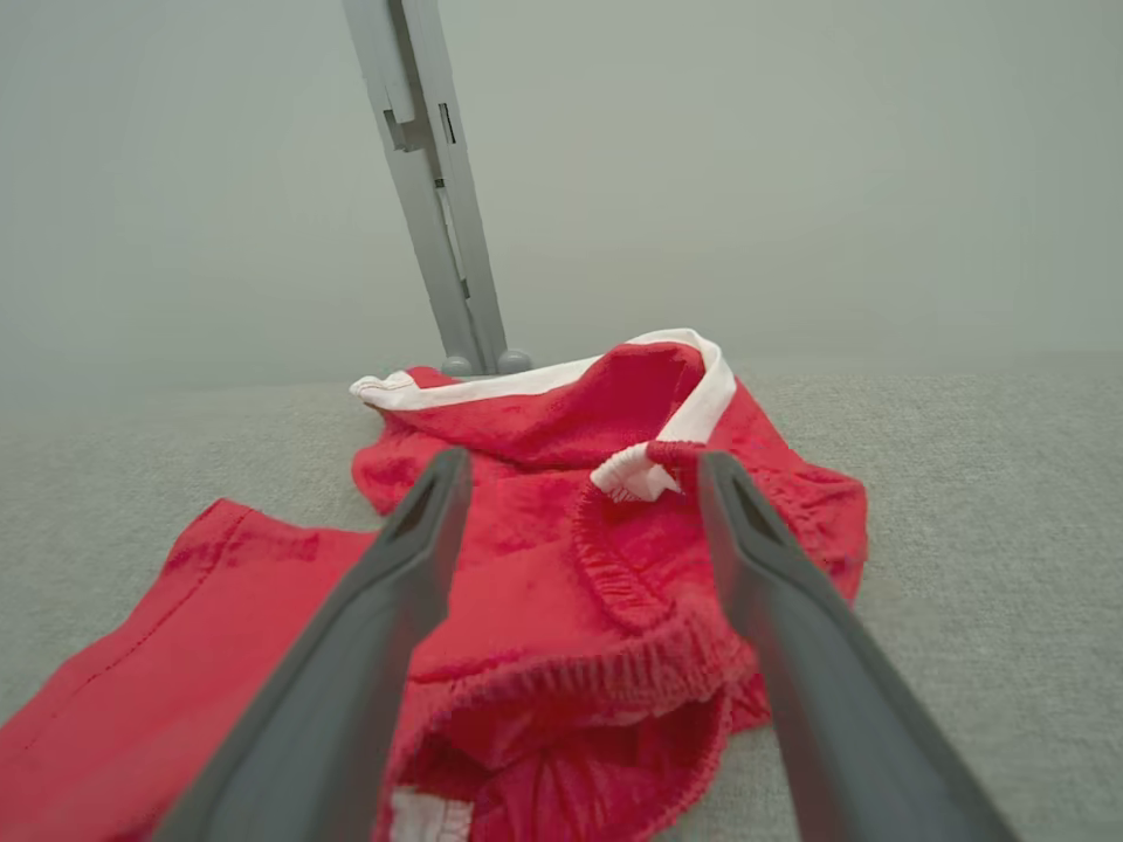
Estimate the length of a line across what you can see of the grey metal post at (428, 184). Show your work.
True span ≈ 7.8 cm
Endpoints: (397, 193), (470, 174)
Span in the image = √((470 − 397)² + (193 − 174)²) = 75 px
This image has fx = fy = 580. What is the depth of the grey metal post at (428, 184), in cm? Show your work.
Depth = focal length × true span ÷ span in the image = 580 × 7.8 ÷ 75 = 60.3 cm
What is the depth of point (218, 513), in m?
0.231
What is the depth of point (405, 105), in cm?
54.0
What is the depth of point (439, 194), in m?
0.587
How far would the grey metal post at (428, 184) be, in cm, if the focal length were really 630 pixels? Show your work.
Depth = focal length × true span ÷ span in the image = 630 × 7.8 ÷ 75 = 65.5 cm
